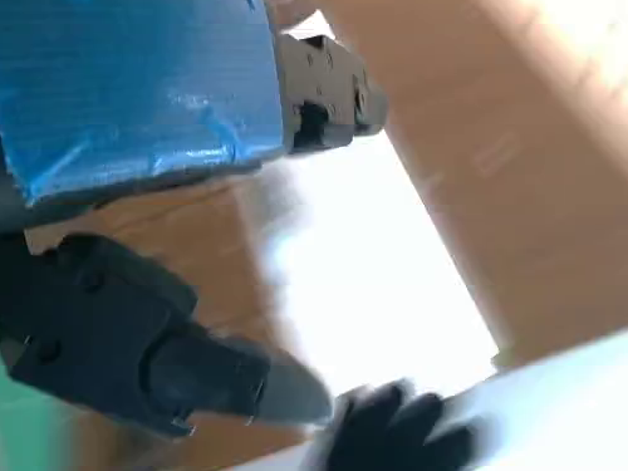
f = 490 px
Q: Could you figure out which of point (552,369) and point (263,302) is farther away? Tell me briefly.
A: For point (552,369) versus point (263,302), the deeper object is point (263,302).
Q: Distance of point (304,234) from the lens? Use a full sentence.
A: From where the picture was taken, point (304,234) is about 199 cm away.
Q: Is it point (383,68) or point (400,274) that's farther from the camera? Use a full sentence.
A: Comparing point (383,68) with point (400,274), the object at greater depth is point (383,68).
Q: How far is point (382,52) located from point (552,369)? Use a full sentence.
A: A straight line from point (382,52) to point (552,369) would be 171 cm long.
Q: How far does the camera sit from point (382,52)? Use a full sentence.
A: Relative to the camera, point (382,52) sits at a depth of 227 cm.
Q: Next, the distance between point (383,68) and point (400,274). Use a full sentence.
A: The real-world distance between point (383,68) and point (400,274) is approximately 97 cm.
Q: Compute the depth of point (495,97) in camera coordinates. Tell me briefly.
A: The picture puts point (495,97) at a depth of 206 cm.
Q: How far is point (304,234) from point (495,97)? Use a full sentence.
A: In the real scene, point (304,234) and point (495,97) are separated by 97 cm, point to point.
